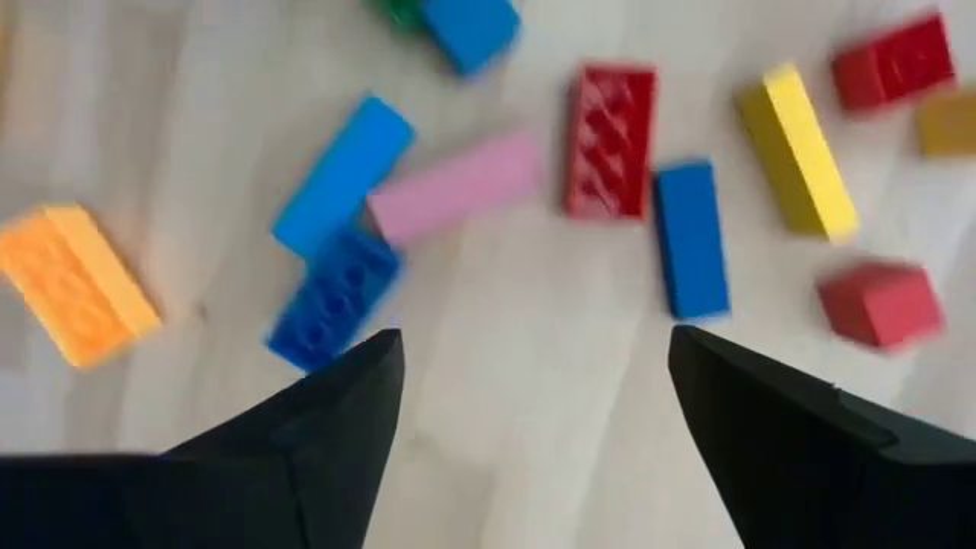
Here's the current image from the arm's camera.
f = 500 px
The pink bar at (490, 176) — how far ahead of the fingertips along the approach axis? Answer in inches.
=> 4.8 inches
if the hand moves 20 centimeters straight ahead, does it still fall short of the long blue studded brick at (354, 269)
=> no
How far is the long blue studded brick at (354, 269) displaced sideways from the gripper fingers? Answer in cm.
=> left 6.7 centimeters
